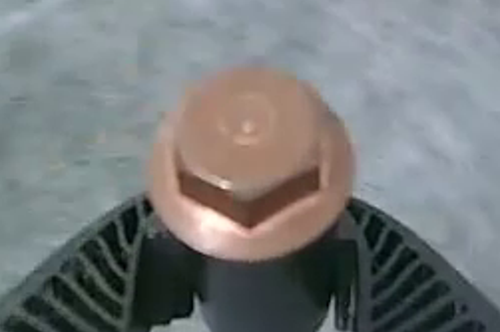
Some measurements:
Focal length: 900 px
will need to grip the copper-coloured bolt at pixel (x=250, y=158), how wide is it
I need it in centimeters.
2.4 centimeters
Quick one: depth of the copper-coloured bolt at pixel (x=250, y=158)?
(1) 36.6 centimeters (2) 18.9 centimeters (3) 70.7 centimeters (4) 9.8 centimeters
4
